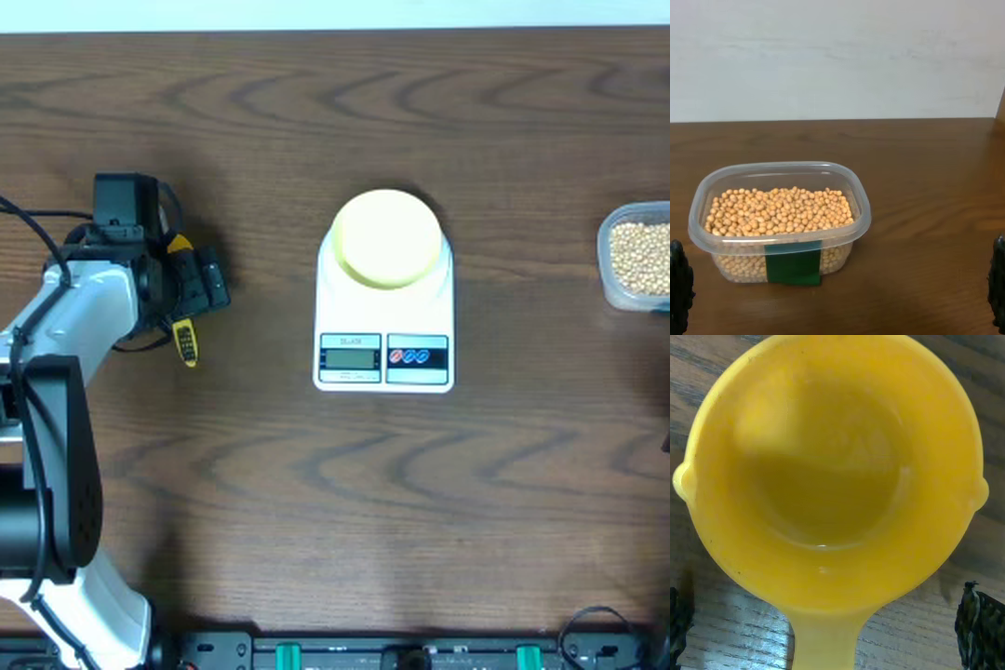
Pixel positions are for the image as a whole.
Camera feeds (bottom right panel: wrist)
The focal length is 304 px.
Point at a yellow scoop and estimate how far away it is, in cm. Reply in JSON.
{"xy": [832, 494], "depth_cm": 9.5}
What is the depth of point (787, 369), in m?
0.081
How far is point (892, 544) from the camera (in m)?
0.089
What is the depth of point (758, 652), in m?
0.103
